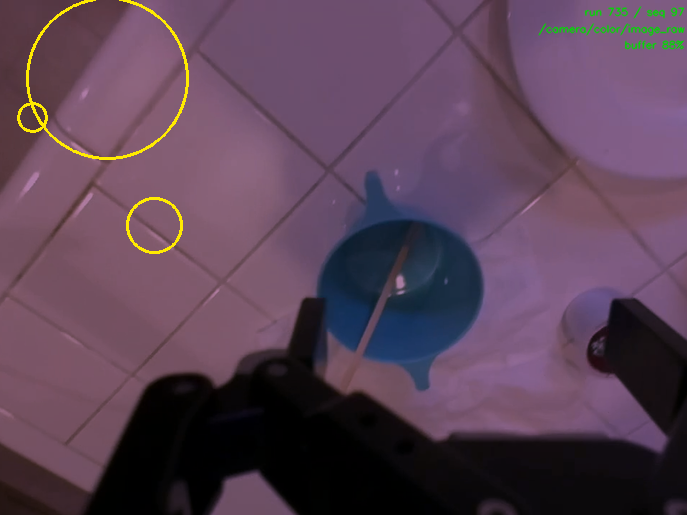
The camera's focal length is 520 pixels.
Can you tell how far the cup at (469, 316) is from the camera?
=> 12.4 inches.
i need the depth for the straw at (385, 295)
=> 14.1 inches.
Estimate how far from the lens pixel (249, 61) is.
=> 12.3 inches.
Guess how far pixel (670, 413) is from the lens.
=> 4.9 inches.
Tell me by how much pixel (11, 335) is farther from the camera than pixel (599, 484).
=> 12.5 inches.
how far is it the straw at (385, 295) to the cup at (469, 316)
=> 2.6 inches.
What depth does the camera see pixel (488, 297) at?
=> 14.6 inches.
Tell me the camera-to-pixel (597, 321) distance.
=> 13.9 inches.
